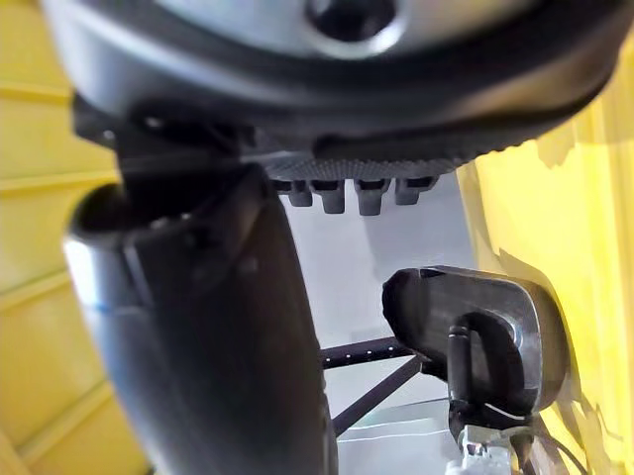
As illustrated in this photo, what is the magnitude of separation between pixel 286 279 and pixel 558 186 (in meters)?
0.234

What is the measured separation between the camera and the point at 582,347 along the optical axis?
8.86 inches

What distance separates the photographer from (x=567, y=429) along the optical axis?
11.36 inches

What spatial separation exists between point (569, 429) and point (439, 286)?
17.9 centimetres

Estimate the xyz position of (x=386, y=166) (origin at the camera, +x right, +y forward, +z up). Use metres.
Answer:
(0.017, 0.079, 0.020)

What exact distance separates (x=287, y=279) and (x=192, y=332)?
0.076ft

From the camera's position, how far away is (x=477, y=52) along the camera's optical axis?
48 mm

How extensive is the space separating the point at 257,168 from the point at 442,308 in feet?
0.969

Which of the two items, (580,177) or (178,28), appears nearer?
(178,28)

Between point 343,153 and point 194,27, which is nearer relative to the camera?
point 194,27

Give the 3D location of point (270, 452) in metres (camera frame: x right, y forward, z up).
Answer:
(-0.011, 0.065, -0.045)

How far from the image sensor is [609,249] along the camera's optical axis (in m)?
0.168

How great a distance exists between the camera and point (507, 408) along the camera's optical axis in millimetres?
253

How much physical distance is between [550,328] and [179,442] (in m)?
0.287

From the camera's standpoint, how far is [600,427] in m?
0.217

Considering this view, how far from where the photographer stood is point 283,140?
0.061 m

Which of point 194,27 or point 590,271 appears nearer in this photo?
point 194,27

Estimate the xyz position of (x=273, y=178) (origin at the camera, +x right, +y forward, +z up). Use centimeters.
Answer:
(-1.5, 9.0, 1.9)

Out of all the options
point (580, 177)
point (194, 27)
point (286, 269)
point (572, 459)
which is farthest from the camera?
point (572, 459)

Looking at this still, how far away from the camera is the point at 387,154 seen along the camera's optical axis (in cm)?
7.0

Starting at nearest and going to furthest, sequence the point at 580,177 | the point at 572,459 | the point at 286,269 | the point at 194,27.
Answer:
the point at 194,27 < the point at 286,269 < the point at 580,177 < the point at 572,459

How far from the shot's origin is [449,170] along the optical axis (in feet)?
0.278

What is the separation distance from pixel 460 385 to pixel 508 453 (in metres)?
0.059
